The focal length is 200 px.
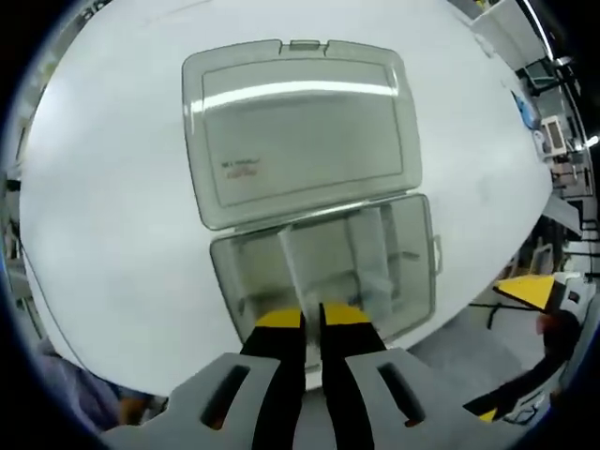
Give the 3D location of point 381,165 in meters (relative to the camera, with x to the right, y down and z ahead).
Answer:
(0.055, -0.040, 0.140)

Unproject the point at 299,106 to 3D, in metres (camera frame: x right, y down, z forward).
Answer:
(-0.006, -0.073, 0.116)

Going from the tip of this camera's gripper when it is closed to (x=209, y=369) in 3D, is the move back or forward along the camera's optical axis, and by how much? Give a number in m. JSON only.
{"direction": "back", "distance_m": 0.077}

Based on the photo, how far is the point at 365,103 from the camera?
0.412 ft

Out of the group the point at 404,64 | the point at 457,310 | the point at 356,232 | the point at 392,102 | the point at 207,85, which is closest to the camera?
the point at 207,85

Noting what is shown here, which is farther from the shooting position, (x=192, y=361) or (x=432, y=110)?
(x=432, y=110)

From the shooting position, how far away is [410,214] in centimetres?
15.3

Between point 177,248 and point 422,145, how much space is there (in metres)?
0.279

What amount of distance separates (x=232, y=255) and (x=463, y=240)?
0.285 metres

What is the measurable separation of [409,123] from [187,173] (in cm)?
19.1

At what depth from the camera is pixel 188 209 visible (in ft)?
0.487

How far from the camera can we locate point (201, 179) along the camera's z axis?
0.107 metres

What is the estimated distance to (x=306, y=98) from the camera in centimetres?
11.6

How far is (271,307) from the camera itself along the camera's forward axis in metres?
0.162

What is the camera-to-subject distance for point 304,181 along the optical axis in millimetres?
130

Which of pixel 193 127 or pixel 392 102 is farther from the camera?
pixel 392 102

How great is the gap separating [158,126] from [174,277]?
147 millimetres

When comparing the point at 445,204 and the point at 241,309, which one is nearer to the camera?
the point at 241,309

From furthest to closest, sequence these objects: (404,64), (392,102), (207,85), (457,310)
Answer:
(457,310)
(404,64)
(392,102)
(207,85)

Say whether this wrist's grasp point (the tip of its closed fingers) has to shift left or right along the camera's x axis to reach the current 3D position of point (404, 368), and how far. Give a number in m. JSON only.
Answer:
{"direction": "right", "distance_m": 0.033}

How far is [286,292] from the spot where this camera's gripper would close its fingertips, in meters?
0.046

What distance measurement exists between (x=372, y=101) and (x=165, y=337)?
0.292 m

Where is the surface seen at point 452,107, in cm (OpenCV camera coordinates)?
(22.6, -17.4, 21.5)

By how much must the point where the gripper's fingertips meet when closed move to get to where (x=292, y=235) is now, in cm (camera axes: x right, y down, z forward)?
(-1.1, -3.6, 4.1)

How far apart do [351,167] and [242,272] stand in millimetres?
120

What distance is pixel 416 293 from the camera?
156 mm

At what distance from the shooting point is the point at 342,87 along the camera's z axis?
11.8 cm
